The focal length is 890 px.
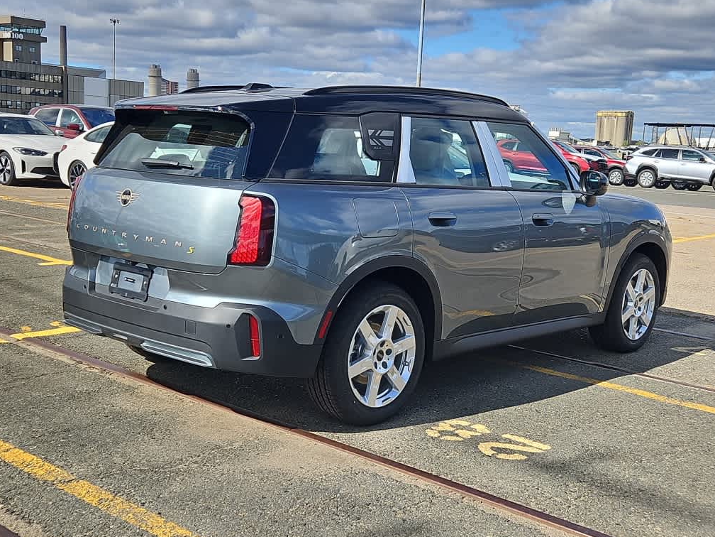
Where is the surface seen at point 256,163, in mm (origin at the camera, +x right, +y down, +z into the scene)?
(-488, -508, 4313)

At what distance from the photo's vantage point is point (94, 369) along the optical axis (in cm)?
547

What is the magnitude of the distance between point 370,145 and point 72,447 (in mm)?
2114

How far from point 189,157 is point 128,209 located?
1.36 ft

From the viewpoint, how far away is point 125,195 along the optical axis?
459 centimetres

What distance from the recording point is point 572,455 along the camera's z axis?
4.39 metres

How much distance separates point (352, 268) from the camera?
14.4 ft

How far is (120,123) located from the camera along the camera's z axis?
5099 mm

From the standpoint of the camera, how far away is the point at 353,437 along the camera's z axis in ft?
14.8

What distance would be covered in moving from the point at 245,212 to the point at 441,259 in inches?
49.2

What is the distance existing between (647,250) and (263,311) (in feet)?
12.2

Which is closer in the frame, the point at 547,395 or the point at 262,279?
the point at 262,279

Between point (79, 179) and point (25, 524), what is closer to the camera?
point (25, 524)

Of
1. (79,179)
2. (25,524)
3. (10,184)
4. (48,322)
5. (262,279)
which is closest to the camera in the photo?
(25,524)

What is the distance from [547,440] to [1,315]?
14.2 feet

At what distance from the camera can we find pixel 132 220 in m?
4.52

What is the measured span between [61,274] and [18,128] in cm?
1228

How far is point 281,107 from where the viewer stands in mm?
4473

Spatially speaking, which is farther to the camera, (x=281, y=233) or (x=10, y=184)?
(x=10, y=184)

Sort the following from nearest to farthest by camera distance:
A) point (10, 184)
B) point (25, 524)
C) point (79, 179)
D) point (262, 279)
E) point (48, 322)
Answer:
point (25, 524) < point (262, 279) < point (79, 179) < point (48, 322) < point (10, 184)

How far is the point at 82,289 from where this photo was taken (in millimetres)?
4849

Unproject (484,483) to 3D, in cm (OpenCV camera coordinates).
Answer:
(56, 95, 397)

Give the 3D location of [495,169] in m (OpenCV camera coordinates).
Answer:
(0.84, -0.60, 5.43)
